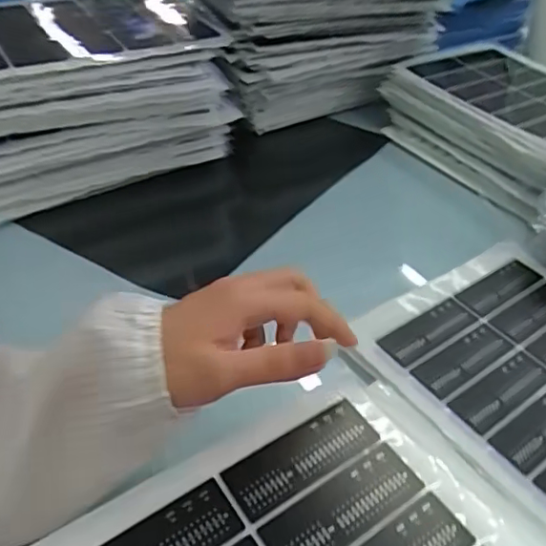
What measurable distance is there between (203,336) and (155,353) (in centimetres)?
2.6

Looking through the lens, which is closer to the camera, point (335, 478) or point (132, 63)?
point (335, 478)

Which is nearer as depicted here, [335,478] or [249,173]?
[335,478]

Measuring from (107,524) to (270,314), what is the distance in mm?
140

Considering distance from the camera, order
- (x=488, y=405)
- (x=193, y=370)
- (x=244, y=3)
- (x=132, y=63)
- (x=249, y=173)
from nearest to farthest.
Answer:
(x=193, y=370), (x=488, y=405), (x=132, y=63), (x=244, y=3), (x=249, y=173)

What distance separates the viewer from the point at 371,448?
0.339 m

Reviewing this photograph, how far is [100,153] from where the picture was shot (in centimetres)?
60.1

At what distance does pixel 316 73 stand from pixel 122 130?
251 millimetres

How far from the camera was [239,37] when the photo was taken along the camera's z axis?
0.664 m

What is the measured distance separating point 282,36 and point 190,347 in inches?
19.45

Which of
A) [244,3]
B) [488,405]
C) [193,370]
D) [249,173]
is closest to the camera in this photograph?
[193,370]

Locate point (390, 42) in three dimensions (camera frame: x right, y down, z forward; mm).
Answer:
(153, -298, 730)

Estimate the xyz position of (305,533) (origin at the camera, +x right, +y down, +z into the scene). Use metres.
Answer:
(0.018, 0.138, 0.300)

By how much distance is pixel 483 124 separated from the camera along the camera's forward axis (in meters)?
0.629

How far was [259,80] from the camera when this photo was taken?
0.683 m

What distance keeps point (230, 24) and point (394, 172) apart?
260mm

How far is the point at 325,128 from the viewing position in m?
0.764

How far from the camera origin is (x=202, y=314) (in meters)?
0.317

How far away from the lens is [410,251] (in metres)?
0.779

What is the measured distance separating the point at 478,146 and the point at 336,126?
0.660 feet

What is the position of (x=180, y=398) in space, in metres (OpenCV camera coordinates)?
(-0.047, 0.065, 0.298)

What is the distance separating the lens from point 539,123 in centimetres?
62.0
